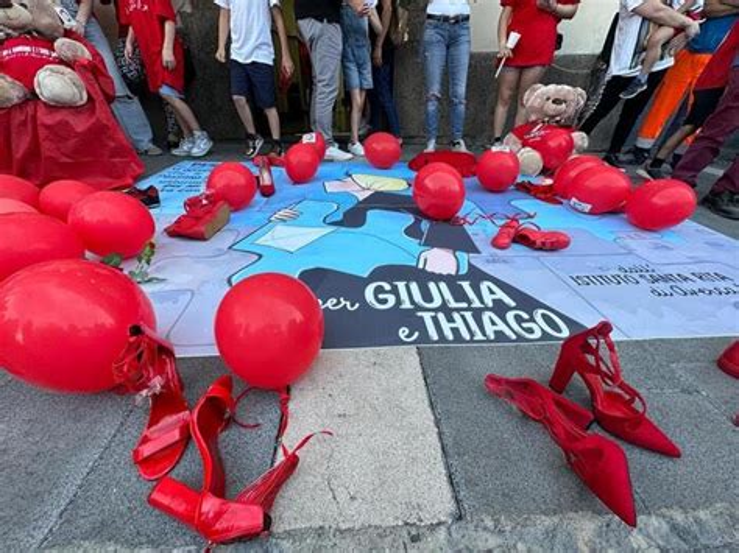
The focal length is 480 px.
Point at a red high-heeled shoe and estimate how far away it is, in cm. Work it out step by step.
Pixel: (214, 480)
Opposite edges: (211, 385), (212, 542)
Size in pixels = sqrt((212 - 211)^2 + (542 - 385)^2) = 157 px
Real size ≈ 22.6 cm
Depth = focal length * real size / size in pixels = 480 * 22.6 / 157 = 69.1 cm
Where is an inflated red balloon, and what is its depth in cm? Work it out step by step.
Pixel: (268, 329)
Opposite edges: (265, 388), (273, 273)
Size in pixels = sqrt((273 - 265)^2 + (388 - 273)^2) = 115 px
Real size ≈ 20.5 cm
Depth = focal length * real size / size in pixels = 480 * 20.5 / 115 = 85.6 cm
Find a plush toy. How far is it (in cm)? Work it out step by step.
Pixel: (548, 128)
Opposite edges: (529, 173), (566, 86)
Size in pixels = sqrt((566 - 529)^2 + (173 - 86)^2) = 95 px
Real size ≈ 46.6 cm
Depth = focal length * real size / size in pixels = 480 * 46.6 / 95 = 235.5 cm
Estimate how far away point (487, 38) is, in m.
3.351
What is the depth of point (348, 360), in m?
1.016
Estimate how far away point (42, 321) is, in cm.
77.3
